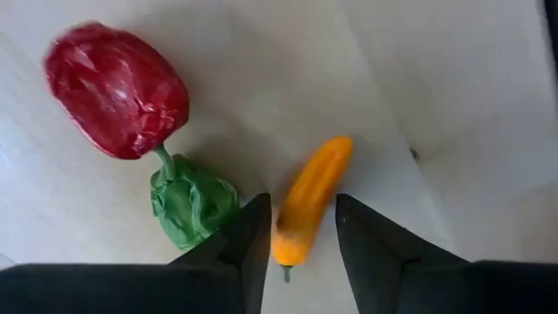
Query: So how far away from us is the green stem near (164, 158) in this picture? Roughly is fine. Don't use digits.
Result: nine centimetres
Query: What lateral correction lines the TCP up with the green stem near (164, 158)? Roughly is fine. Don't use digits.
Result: left by five centimetres
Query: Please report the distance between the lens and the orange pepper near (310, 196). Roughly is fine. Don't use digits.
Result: ten centimetres
